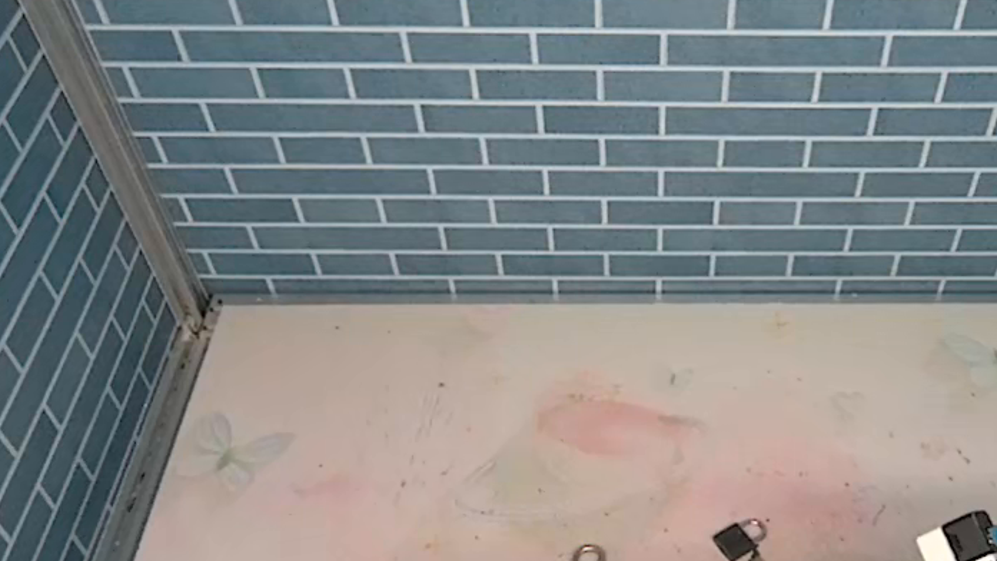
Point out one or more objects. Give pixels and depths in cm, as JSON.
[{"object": "black padlock", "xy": [735, 541], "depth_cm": 102.6}]
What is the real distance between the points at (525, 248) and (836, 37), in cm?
41.9
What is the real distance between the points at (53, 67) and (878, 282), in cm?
89.8
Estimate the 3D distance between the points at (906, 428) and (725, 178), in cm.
33.1
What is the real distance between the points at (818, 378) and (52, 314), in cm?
77.6
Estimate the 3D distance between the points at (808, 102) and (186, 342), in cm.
77.9
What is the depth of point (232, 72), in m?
1.035
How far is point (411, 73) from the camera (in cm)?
103.8
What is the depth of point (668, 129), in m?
1.089
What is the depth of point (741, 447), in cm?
111.3
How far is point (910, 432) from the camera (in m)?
1.116
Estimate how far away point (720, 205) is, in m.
1.170
